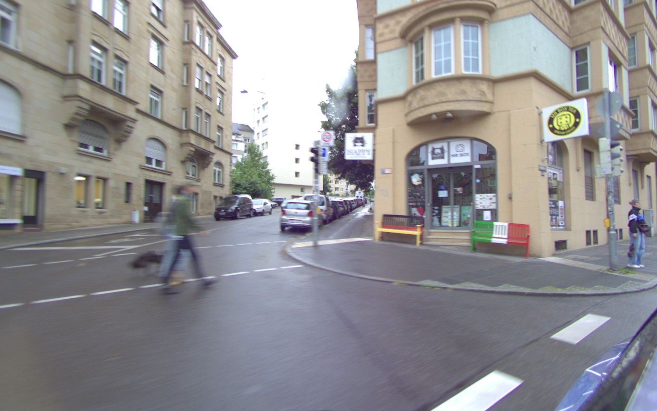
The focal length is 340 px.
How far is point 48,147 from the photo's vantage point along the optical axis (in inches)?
615

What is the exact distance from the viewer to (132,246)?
10.5 meters

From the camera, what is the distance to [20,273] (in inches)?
273

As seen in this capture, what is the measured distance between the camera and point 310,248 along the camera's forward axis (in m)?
9.69

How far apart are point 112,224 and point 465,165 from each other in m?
18.0

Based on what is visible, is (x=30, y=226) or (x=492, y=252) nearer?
(x=492, y=252)

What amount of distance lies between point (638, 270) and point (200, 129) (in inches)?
1078

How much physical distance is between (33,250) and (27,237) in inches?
148

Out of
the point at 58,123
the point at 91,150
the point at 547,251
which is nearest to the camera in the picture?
the point at 547,251

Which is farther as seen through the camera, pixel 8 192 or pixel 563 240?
pixel 8 192

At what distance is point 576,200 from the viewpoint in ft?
40.1

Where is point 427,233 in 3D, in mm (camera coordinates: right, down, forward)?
(3595, 1074, 11756)

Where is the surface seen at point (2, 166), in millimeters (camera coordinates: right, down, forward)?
(-12856, -1327, 13569)

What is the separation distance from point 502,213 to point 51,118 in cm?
1940

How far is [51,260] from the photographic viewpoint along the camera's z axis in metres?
8.37

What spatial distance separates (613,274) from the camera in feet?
24.1

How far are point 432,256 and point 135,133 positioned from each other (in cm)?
2000

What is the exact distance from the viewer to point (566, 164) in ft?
40.0

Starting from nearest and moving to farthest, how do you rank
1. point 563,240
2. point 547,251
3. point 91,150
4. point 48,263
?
point 48,263 → point 547,251 → point 563,240 → point 91,150

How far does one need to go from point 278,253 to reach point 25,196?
14193mm

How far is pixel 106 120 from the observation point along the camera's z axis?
1898cm

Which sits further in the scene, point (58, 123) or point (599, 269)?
point (58, 123)

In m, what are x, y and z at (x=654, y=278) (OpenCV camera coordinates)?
(6.91, 1.56, 7.10)
